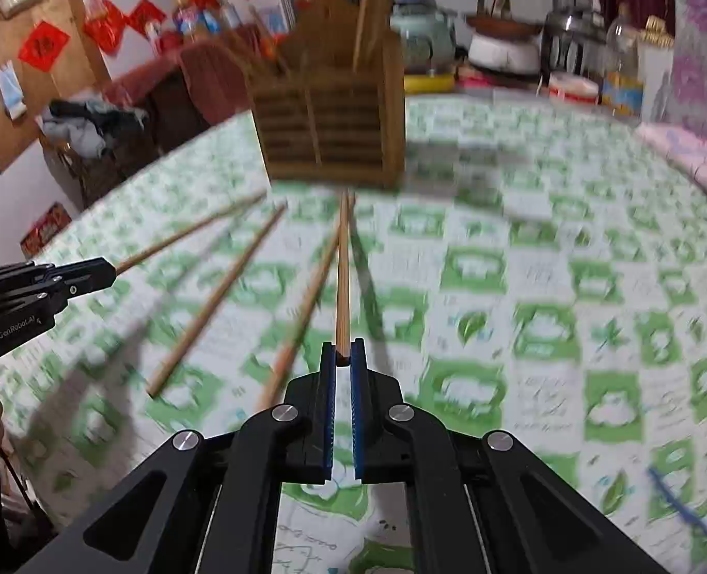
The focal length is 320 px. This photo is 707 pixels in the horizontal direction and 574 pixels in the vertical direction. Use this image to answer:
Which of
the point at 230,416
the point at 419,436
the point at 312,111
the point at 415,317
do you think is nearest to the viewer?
the point at 419,436

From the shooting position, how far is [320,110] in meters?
0.257

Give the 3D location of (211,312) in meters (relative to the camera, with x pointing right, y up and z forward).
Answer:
(-0.097, -0.018, 0.203)

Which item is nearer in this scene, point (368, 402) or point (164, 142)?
point (368, 402)

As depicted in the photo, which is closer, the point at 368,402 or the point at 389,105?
the point at 368,402

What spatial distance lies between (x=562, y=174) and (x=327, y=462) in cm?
36.1

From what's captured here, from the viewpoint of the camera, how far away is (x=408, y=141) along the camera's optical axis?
379 millimetres

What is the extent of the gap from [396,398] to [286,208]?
0.237m

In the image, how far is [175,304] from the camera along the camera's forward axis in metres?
0.210

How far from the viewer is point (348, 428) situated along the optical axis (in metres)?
0.140

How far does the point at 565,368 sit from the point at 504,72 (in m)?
0.872

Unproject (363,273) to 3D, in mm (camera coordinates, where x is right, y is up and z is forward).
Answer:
(7, 9, 214)

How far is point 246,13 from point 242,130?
2.263m

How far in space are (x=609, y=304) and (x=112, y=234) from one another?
498 millimetres

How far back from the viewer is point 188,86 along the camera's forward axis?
4.259ft

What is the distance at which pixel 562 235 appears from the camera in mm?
214

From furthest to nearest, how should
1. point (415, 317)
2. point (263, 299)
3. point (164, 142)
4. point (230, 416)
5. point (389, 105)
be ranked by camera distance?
point (164, 142) > point (389, 105) > point (263, 299) > point (415, 317) > point (230, 416)

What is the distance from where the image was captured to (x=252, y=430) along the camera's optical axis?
0.068m

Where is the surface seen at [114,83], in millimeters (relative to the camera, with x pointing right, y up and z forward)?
(-1569, 1316, 1316)

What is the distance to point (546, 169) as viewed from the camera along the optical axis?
11.55 inches

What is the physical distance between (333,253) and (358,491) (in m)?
0.162

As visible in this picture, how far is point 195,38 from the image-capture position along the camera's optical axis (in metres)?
1.234

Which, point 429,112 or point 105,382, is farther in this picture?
point 429,112
